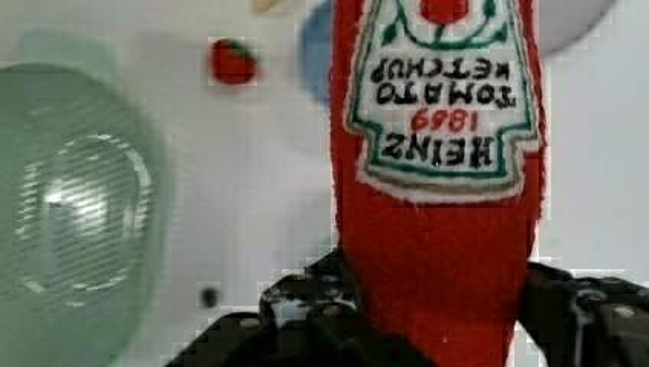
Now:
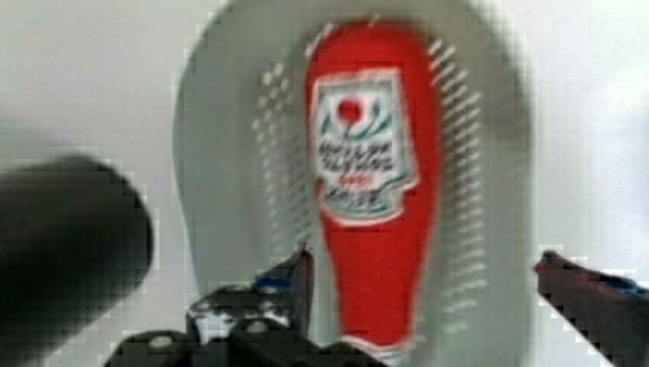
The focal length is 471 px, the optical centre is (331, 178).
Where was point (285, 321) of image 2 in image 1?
on the gripper
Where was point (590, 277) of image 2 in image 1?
on the gripper
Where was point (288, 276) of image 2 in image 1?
on the gripper
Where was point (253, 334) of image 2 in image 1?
on the gripper
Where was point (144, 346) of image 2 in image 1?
on the gripper
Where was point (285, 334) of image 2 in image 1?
on the gripper
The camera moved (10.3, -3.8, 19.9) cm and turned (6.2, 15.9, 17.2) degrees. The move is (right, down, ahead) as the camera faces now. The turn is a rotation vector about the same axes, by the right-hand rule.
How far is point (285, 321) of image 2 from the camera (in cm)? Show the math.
Same point in image 1: it moves with the camera, so can't triangulate
Estimated depth ≈ 10.7 cm
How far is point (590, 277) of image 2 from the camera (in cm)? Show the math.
Same point in image 1: it moves with the camera, so can't triangulate
Estimated depth ≈ 14.2 cm
